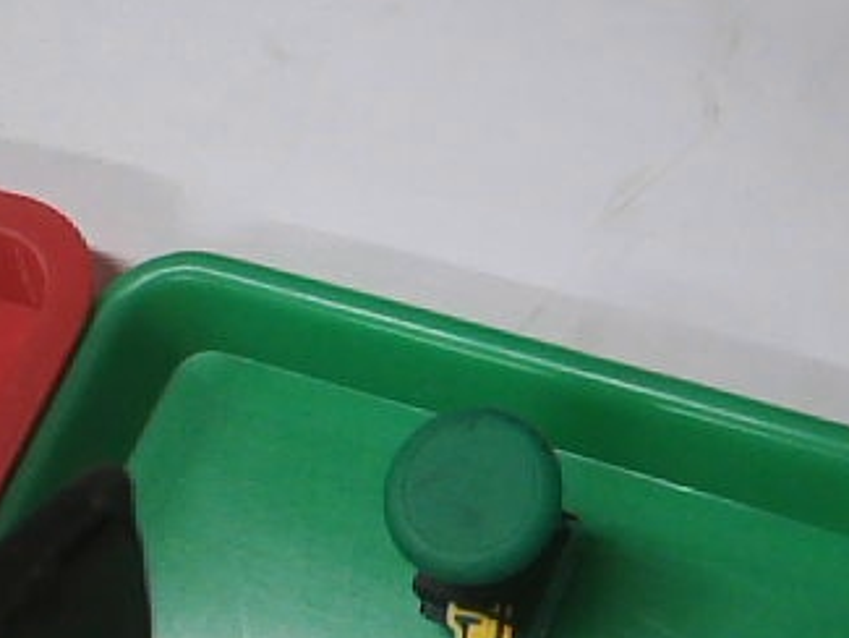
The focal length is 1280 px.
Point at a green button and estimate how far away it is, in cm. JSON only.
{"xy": [476, 477], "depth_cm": 27.1}
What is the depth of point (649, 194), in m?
0.391
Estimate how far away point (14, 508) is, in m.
0.333
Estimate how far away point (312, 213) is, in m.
0.400
